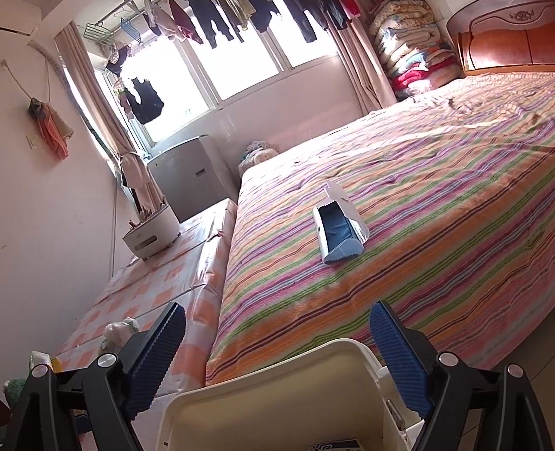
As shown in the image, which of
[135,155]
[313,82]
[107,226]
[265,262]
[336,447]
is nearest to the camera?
[336,447]

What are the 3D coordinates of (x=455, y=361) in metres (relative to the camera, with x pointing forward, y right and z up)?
(0.062, 0.057, -0.043)

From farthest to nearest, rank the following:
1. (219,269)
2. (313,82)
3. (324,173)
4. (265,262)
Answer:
(313,82) → (324,173) → (219,269) → (265,262)

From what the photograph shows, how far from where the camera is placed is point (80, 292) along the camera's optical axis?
895 millimetres

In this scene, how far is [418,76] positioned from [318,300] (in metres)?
2.369

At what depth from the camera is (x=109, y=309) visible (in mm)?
608

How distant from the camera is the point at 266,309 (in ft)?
1.008

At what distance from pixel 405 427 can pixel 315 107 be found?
2.813m

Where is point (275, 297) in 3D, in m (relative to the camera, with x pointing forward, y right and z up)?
(0.319, -0.002, -0.088)

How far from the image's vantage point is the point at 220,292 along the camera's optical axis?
0.483 m

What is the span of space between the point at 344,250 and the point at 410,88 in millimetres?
2429

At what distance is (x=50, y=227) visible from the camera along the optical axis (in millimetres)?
857

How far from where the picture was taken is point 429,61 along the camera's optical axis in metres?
1.637

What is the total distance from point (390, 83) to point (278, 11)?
1297 millimetres

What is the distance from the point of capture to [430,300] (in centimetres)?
26.9

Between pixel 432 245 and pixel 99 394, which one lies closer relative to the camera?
pixel 99 394

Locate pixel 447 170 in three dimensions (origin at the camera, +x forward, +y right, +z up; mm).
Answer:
(383, 294, 99)

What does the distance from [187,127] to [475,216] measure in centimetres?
275.1

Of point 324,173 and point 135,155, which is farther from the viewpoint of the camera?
point 135,155

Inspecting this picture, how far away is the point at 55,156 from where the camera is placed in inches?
39.96

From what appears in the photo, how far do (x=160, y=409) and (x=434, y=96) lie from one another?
164.9 cm

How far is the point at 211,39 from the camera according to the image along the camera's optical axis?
6.334 feet

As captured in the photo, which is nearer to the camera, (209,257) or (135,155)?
(209,257)
